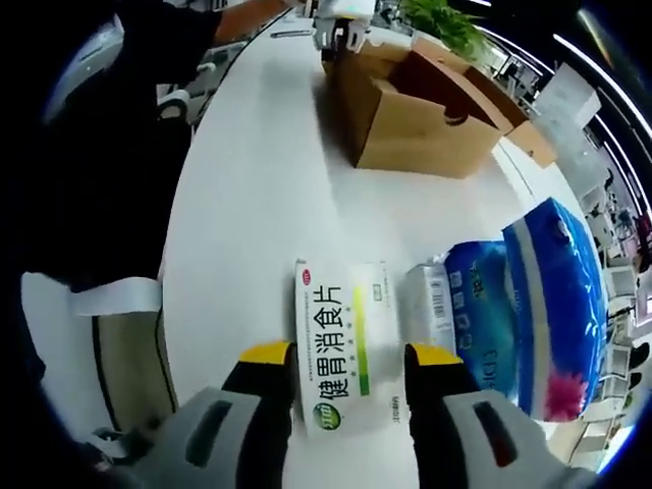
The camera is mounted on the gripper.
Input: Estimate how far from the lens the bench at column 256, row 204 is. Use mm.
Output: 175 millimeters, roughly.
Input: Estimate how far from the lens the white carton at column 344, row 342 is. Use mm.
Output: 102 millimeters, roughly.
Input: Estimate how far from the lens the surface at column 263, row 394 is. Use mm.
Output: 61 millimeters, roughly.
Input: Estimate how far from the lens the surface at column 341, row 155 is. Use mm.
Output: 216 millimeters, roughly.
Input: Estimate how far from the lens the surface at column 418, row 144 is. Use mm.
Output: 181 millimeters, roughly.
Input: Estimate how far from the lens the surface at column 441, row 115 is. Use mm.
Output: 147 millimeters, roughly.
